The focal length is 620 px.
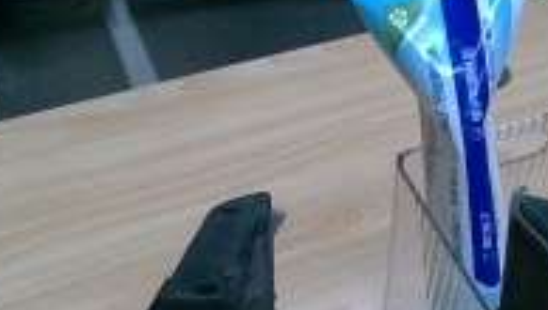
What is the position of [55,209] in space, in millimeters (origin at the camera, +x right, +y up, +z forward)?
(-129, -34, 377)

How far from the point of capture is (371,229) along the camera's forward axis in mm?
361

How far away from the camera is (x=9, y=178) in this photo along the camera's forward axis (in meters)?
0.397

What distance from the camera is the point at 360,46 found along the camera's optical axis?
50.6cm

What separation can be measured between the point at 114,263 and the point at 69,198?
6.1 cm

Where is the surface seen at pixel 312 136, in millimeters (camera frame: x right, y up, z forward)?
(27, 12, 424)

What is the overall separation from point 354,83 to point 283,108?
0.204 feet

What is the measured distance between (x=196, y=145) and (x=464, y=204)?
0.239 metres

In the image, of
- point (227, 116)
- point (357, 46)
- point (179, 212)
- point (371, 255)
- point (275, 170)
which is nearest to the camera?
point (371, 255)

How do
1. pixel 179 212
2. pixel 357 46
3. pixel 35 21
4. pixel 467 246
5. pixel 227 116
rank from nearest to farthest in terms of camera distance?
1. pixel 467 246
2. pixel 179 212
3. pixel 227 116
4. pixel 357 46
5. pixel 35 21

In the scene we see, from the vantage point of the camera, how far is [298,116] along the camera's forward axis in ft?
1.443

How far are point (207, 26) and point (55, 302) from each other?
1494 mm

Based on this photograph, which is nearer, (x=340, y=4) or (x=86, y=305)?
(x=86, y=305)

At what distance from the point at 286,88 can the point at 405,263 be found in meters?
0.240

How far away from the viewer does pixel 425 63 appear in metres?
0.203

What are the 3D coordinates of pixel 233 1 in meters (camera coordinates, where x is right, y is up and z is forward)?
(-0.115, 0.448, 1.863)

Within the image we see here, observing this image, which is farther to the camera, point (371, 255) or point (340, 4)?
point (340, 4)

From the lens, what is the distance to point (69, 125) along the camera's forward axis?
435 mm

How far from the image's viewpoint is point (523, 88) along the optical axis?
1.527 feet

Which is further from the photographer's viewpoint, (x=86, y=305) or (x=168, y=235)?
(x=168, y=235)

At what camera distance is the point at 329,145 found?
16.44 inches

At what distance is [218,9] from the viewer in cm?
182.6

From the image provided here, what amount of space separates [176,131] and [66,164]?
2.91 inches
